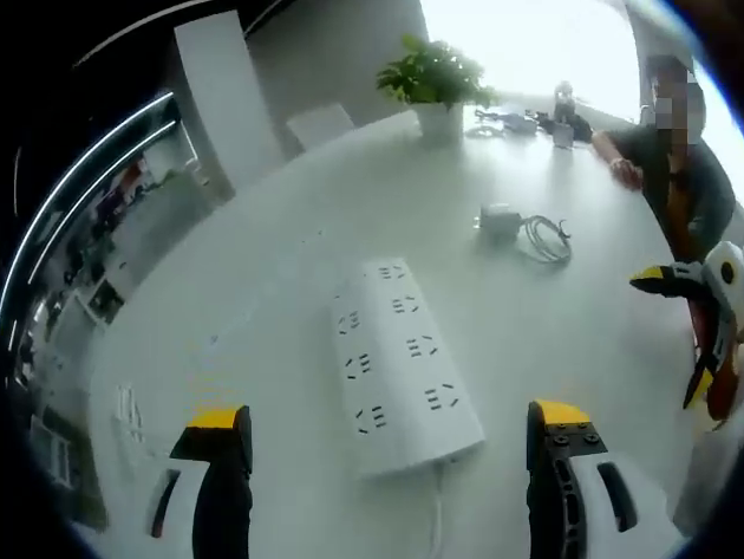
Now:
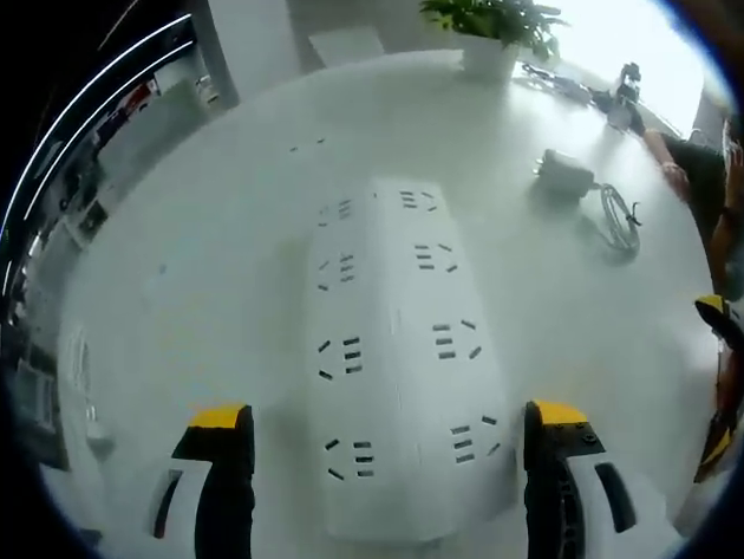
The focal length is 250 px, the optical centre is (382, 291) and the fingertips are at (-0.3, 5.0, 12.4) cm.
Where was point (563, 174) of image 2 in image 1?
[496, 222]
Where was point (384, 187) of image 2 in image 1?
[369, 268]
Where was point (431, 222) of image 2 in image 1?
[402, 287]
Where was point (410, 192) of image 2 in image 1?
[385, 267]
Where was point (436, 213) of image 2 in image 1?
[404, 279]
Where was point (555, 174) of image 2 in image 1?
[490, 224]
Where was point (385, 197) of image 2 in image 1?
[370, 275]
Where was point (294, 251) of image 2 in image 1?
[317, 323]
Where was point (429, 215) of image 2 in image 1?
[399, 281]
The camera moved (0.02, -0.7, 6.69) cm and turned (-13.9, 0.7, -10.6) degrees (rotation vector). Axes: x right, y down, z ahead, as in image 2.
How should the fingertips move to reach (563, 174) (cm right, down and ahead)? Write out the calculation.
In image 1: (496, 222)
Lens distortion: too large to triangulate
Depth ≈ 18.1 cm
Right of the camera ≈ 18.2 cm
Down from the camera ≈ -11.7 cm
From the fingertips = (right, down, depth) - fingertips = (18.2, -11.7, 18.1) - (-0.3, 5.0, 12.4) = (18.5, -16.7, 5.7) cm
Would closing now pinch that exact spot? no
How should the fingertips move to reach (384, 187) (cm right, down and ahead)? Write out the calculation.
In image 1: (369, 268)
Lens distortion: too large to triangulate
Depth ≈ 13.8 cm
Right of the camera ≈ 0.1 cm
Down from the camera ≈ -6.1 cm
From the fingertips = (right, down, depth) - fingertips = (0.1, -6.1, 13.8) - (-0.3, 5.0, 12.4) = (0.4, -11.1, 1.4) cm
Would closing now pinch that exact spot? no
